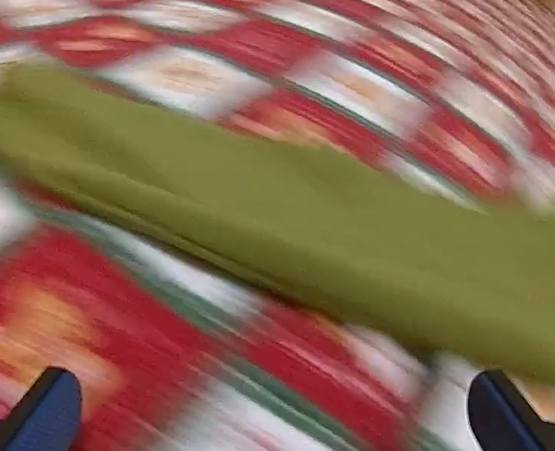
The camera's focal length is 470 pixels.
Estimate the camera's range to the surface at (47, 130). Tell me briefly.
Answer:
It's about 216 mm away.
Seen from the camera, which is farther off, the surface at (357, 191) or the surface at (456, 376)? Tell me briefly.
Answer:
The farther one is the surface at (357, 191).
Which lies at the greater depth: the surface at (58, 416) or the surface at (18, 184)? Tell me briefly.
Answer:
I think the surface at (18, 184).
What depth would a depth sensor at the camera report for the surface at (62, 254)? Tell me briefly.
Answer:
171 mm, roughly.
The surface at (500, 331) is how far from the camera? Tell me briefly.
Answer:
Looks like 179 mm.
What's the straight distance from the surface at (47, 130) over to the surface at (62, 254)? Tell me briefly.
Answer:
Around 83 mm, point to point.
